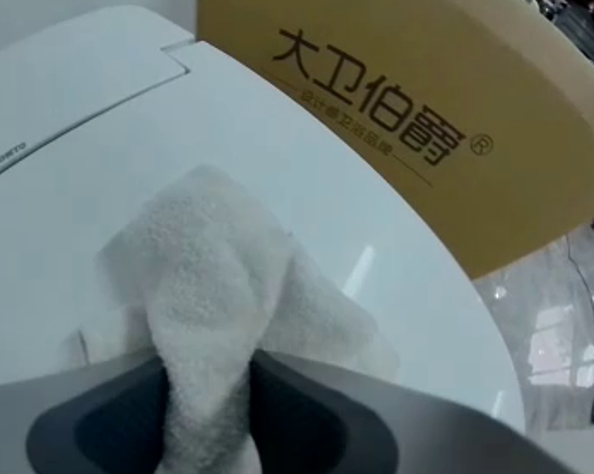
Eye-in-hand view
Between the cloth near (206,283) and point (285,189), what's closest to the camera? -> cloth near (206,283)
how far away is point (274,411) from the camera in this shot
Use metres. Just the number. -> 0.085
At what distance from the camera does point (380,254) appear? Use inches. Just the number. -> 7.0
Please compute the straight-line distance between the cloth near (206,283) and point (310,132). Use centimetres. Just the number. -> 14.9
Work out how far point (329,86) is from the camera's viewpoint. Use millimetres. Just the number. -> 411
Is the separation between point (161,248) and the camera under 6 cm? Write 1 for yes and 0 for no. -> 0
